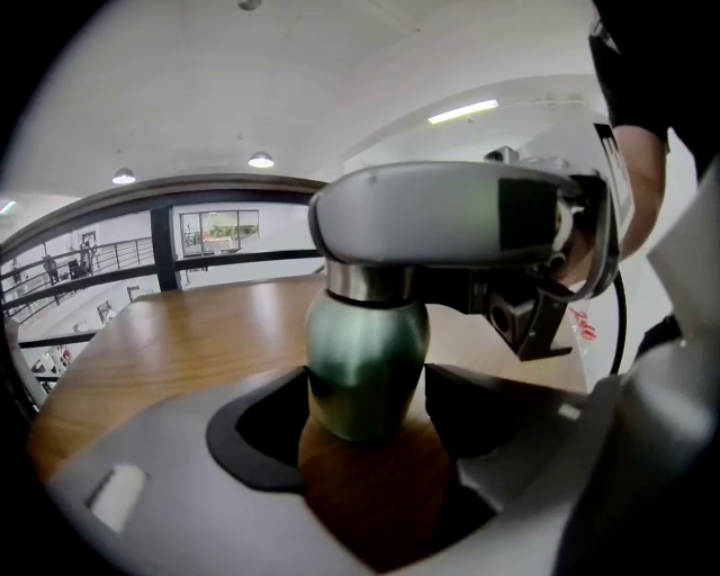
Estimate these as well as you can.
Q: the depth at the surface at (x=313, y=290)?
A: 0.367 m.
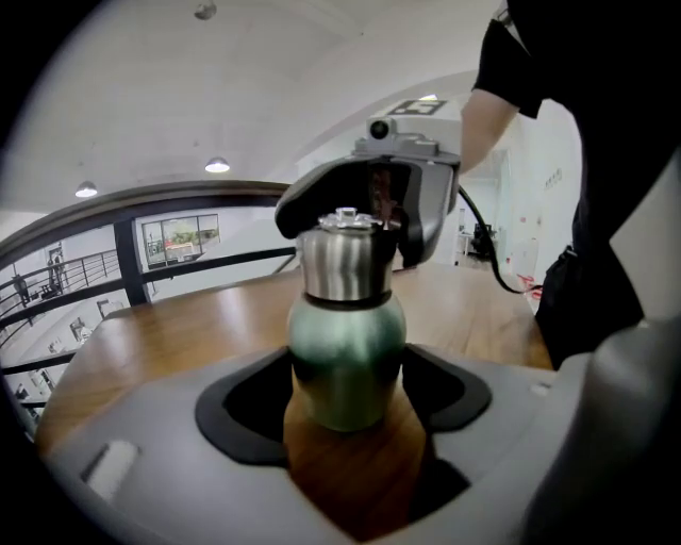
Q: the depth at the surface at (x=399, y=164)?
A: 0.102 m.
